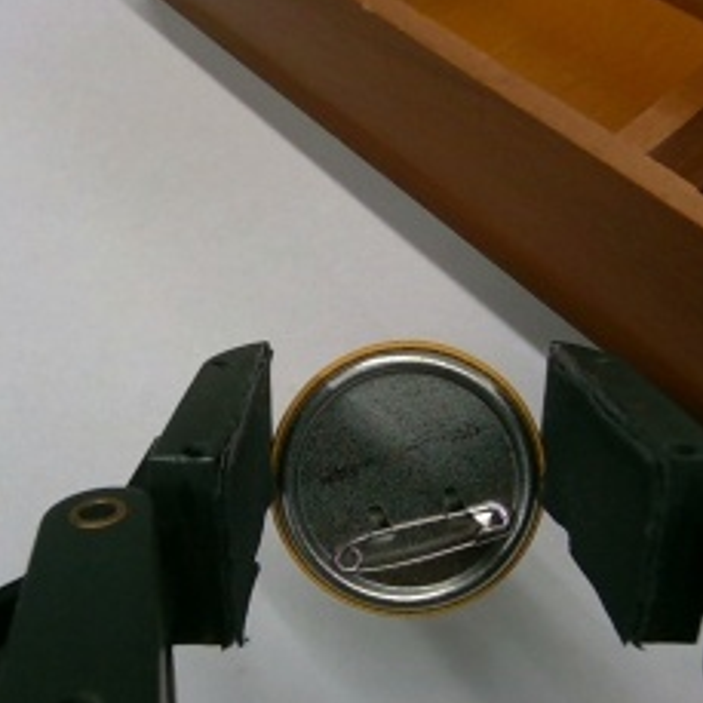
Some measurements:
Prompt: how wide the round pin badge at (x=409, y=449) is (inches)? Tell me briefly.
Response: For the round pin badge at (x=409, y=449), the width is 1.4 in.

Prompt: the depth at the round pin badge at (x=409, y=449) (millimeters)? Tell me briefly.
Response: The distance between the lens and the round pin badge at (x=409, y=449) is 93 mm.

